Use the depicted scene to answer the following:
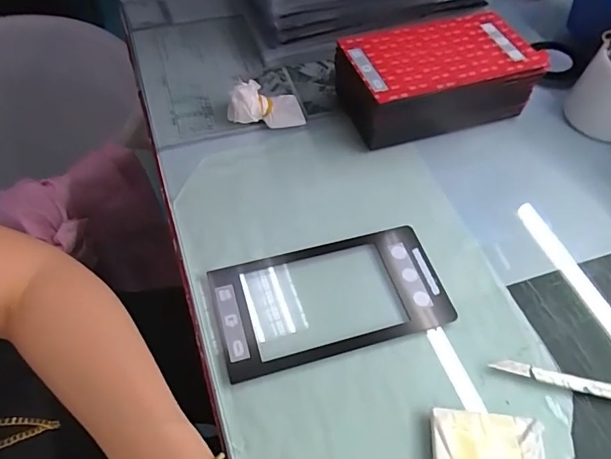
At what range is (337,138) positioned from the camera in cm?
49.7

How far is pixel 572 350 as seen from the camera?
393 millimetres

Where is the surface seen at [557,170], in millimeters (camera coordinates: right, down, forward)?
(312, -74, 562)

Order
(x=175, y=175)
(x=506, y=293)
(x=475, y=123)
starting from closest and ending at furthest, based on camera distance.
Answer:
(x=506, y=293), (x=175, y=175), (x=475, y=123)

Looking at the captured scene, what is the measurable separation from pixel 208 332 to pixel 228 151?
0.201m

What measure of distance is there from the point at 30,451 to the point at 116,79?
77.2cm

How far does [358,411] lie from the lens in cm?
34.3

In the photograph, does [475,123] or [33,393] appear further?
[475,123]

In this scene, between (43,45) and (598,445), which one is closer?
(598,445)

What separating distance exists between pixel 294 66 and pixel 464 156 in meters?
0.236

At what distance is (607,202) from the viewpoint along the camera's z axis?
1.827 ft

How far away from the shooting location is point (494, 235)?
24.19 inches

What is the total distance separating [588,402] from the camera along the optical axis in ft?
1.185

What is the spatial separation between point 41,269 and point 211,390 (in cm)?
15.2

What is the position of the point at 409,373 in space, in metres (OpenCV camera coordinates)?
(0.084, 0.115, 0.360)

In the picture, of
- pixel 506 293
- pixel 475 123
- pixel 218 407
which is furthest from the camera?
pixel 475 123

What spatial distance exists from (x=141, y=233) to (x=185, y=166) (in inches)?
12.80

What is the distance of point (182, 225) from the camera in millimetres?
430

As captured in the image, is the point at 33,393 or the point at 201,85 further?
the point at 201,85

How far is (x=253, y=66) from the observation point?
1.805 ft

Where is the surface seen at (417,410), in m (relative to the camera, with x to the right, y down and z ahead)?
(0.086, 0.139, 0.346)

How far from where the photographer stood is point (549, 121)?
549mm

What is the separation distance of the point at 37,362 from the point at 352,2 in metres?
0.505
